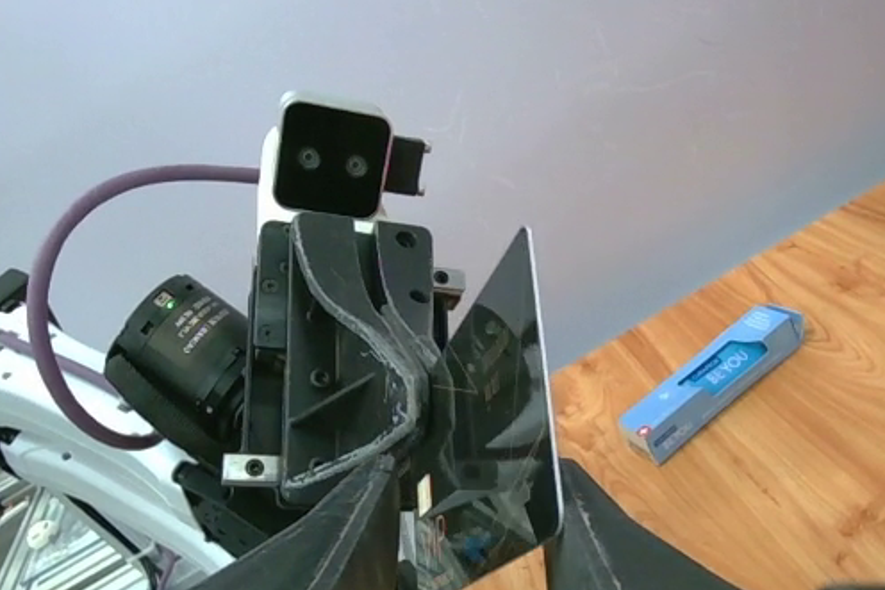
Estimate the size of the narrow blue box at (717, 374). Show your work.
Physical span ≈ 16.9 cm
Edges: (633, 446), (792, 312)
Apparent span = √((792 - 633)² + (446 - 312)²) = 208 px
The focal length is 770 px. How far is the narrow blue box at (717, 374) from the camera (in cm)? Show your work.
Distance = focal length · physical span / apparent span = 770 · 16.9 / 208 = 62.6 cm
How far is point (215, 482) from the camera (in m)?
0.38
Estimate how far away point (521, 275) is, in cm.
13.9
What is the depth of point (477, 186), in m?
0.71
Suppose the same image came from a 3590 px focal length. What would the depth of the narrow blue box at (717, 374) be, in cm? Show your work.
Distance = focal length · physical span / apparent span = 3590 · 16.9 / 208 = 291.7 cm
